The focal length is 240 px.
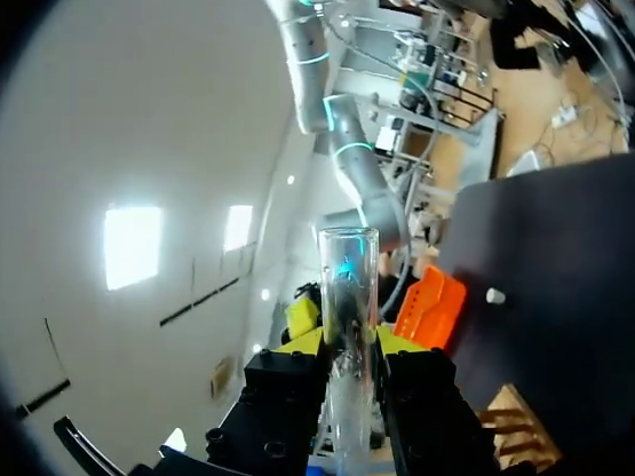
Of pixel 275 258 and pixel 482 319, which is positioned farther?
pixel 275 258

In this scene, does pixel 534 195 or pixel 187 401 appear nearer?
pixel 534 195

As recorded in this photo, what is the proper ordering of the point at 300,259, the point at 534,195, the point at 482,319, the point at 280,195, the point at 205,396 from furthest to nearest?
the point at 300,259 → the point at 280,195 → the point at 205,396 → the point at 482,319 → the point at 534,195

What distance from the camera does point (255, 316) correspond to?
4.59 m

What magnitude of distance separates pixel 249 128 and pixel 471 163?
2622 mm

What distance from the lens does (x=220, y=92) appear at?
198.6 centimetres

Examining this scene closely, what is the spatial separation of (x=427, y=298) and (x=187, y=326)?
9.322ft

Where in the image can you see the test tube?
[347,295]

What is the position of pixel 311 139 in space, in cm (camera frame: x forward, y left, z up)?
(502.6, 16.4, 216.2)

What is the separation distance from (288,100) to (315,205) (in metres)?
2.48

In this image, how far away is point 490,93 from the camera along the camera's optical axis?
5.898 ft

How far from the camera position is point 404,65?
3007mm

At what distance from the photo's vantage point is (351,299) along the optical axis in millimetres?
96

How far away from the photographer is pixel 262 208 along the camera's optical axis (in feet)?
13.13

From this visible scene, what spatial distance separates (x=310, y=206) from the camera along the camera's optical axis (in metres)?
5.43

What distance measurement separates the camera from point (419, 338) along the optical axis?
43.3 centimetres

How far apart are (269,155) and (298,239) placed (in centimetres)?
237.9

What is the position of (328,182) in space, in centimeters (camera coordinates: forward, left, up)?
(533.1, -24.3, 123.6)
